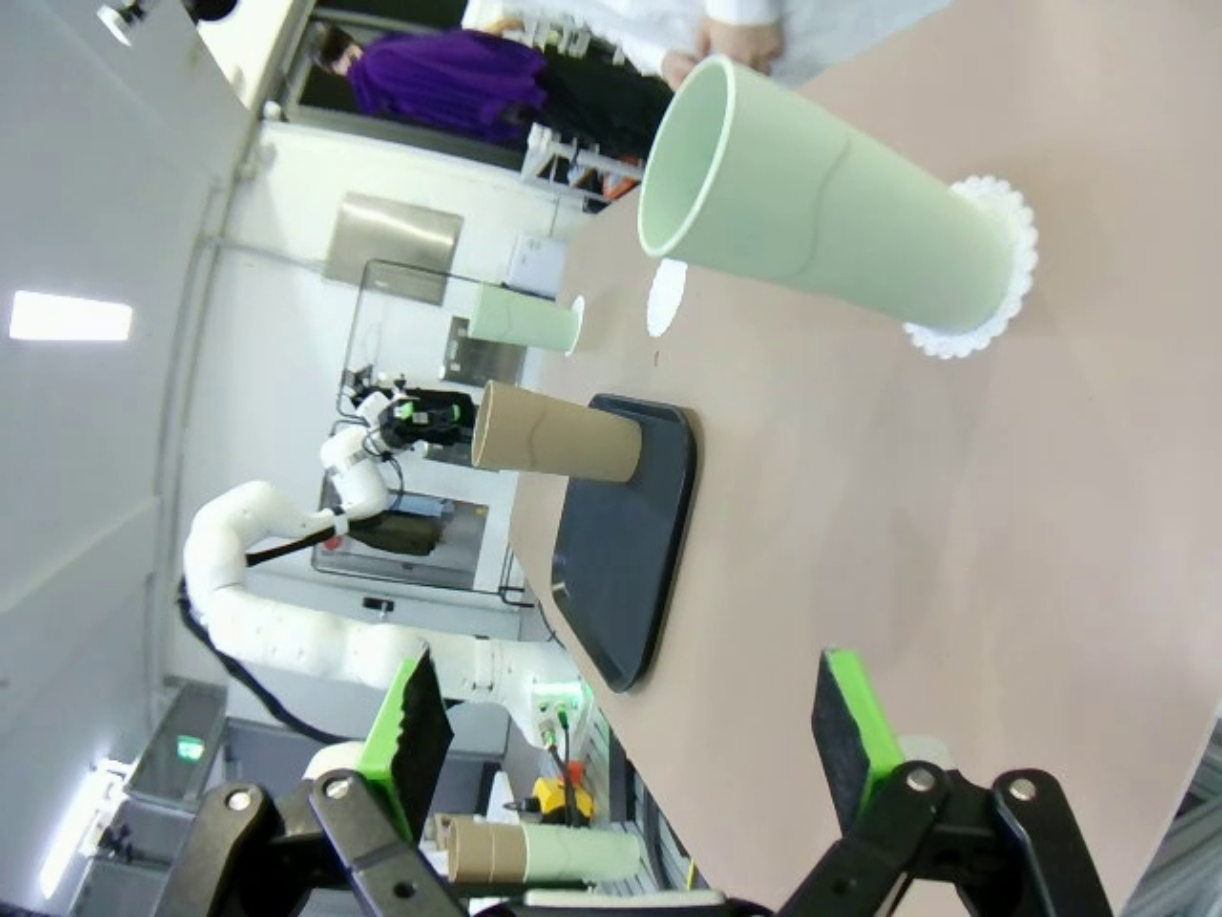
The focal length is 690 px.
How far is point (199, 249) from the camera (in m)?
3.56
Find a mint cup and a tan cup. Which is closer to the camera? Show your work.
Mint cup: pixel (760, 190), depth ≈ 22.9 cm
Tan cup: pixel (527, 430), depth ≈ 63.9 cm
Compare the depths: 22.9 < 63.9
Answer: mint cup
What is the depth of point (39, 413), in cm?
208.6
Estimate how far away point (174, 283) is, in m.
3.29
